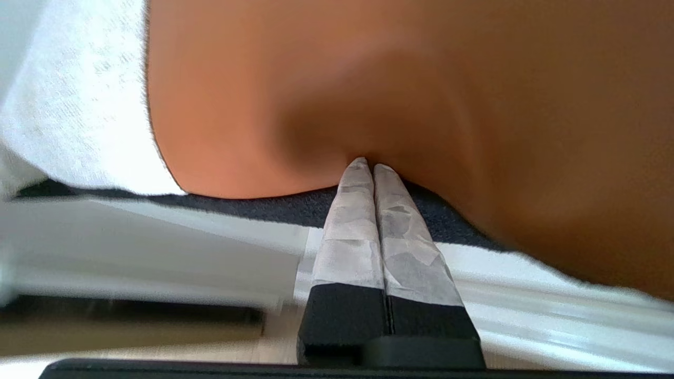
Point (566, 338) is at a depth of 19.4 inches.
The estimated depth of point (561, 313) from the camera is 19.9 inches.
Of point (65, 225) and point (232, 325), the shallower in depth is point (65, 225).
The estimated distance from point (561, 313) to point (232, 325) is 25.5 inches.
The depth of point (473, 293) is 22.6 inches.
By my estimate, point (479, 302) is 22.3 inches from the camera.
The distance from the camera to point (283, 290) comes out to 28.7 inches.
